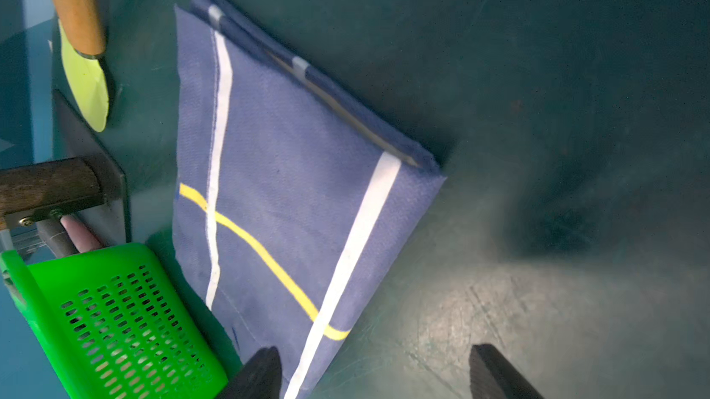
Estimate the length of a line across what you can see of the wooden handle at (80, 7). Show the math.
Real size ≈ 2.5 cm
Opposite edges: (58, 13), (96, 3)
Apparent size = sqrt((96 - 58)^2 + (13 - 3)^2) = 39 px
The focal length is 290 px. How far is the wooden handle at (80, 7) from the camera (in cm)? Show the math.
Distance = focal length * real size / apparent size = 290 * 2.5 / 39 = 18.6 cm
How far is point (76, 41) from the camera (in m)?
0.205
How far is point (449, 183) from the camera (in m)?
0.113
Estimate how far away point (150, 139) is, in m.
0.234
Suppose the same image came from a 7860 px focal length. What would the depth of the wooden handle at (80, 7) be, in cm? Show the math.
Distance = focal length * real size / apparent size = 7860 * 2.5 / 39 = 503.8 cm
